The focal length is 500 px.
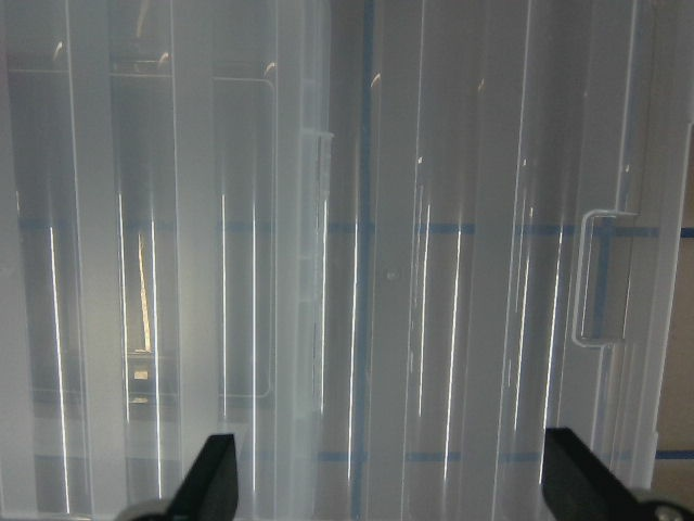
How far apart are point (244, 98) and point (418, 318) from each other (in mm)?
265

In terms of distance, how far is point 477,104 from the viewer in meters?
0.47

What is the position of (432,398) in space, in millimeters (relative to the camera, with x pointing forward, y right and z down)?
(513, 85, 139)

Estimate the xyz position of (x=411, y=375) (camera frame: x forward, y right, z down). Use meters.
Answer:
(0.509, 0.064, 0.114)

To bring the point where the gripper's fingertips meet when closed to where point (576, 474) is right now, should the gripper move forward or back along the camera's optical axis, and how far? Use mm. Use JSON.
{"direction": "back", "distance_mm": 37}

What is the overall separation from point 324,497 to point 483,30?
48.4 centimetres

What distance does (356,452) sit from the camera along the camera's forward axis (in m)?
0.52

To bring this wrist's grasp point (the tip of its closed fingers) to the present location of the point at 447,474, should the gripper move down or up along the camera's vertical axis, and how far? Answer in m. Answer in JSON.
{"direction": "down", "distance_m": 0.163}

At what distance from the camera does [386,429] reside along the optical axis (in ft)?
1.69

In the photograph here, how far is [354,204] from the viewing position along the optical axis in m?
0.48

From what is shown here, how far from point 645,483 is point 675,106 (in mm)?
386

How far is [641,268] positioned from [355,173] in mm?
300

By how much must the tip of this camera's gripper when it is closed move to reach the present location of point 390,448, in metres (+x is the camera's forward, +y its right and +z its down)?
(0.358, 0.032, 0.134)

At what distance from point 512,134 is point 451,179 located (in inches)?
2.80

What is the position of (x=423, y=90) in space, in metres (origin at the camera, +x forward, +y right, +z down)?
(0.470, 0.070, -0.160)

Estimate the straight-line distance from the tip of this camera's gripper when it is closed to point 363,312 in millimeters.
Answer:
337

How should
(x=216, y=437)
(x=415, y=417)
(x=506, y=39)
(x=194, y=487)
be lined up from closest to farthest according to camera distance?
(x=194, y=487)
(x=216, y=437)
(x=506, y=39)
(x=415, y=417)

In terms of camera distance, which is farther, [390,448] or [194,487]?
[390,448]

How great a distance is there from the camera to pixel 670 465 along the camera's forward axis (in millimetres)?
529

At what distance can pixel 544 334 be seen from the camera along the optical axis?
1.662 ft

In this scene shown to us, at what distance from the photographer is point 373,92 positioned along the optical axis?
0.47 m

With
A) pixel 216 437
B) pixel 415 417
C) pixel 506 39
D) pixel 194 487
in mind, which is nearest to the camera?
pixel 194 487

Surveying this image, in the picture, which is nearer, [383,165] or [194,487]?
[194,487]

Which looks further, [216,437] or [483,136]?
[483,136]

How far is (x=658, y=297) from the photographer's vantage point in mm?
504

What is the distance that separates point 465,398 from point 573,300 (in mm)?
146

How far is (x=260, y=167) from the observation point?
46.6cm
